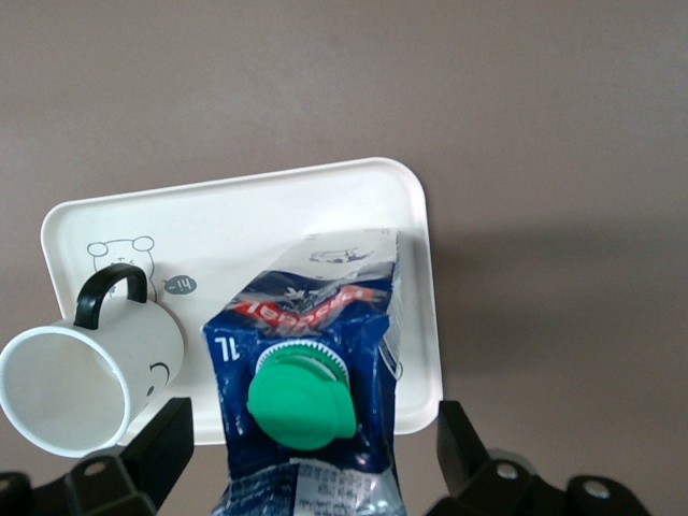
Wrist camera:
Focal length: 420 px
Prompt: First claim: the green cap at (299, 397) is nearer the camera than the cup. Second claim: the cup is nearer the camera than the green cap at (299, 397). Which is false, the first claim or the second claim?
Response: the second claim

Prompt: Suppose someone mistakenly exchanged the positions of the green cap at (299, 397) and the thin black handle. Would the green cap at (299, 397) end up on the left or right of the thin black handle from this camera's view?
Response: left

Prompt: If pixel rows were numbered from the bottom of the photo upward, which of the cup or the thin black handle would sit on a lower-numbered row?
Response: the cup

Prompt: Pulling a string tight with the green cap at (299, 397) as the anchor and the thin black handle as the far end, which way does it stretch in the image, left or right?
Response: left

Prompt: Suppose the cup and the green cap at (299, 397) were shifted, keeping their distances from the camera, so it looked straight through both. Which would be at the back, the cup or the green cap at (299, 397)?
Response: the cup

